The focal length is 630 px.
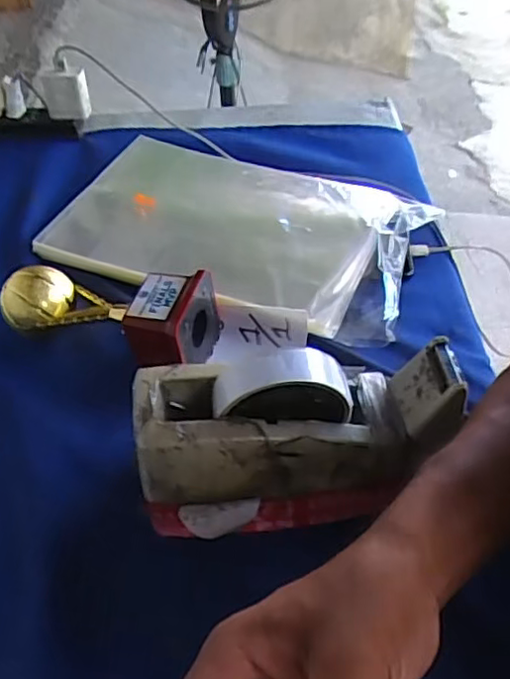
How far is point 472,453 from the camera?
32.6 centimetres

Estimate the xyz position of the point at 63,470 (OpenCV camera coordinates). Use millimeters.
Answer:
(-139, 95, 461)

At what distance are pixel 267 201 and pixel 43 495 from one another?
1.138 feet

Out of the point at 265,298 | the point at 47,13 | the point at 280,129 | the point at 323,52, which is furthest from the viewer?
the point at 323,52

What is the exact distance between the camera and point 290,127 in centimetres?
73.3

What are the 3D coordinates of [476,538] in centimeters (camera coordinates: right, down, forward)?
(10.4, 9.3, 29.9)

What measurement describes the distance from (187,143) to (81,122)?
140 mm

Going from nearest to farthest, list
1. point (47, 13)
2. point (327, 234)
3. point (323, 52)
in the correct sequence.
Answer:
point (327, 234)
point (47, 13)
point (323, 52)

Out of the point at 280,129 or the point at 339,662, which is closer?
the point at 339,662

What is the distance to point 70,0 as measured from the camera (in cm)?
209.3

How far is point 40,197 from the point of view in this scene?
0.677 m

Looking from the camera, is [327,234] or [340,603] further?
[327,234]

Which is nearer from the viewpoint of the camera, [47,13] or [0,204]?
[0,204]

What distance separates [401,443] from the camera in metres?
0.392

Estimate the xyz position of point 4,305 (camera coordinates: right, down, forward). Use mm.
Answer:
(-205, -28, 515)

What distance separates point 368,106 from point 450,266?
273 millimetres

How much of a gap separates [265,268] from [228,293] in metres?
0.044

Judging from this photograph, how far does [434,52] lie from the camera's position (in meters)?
2.412

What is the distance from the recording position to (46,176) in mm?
690

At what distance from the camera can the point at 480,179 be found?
217.4 cm

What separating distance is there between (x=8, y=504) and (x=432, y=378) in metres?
0.304

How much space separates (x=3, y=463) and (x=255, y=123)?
494 millimetres

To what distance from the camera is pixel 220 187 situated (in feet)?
2.114
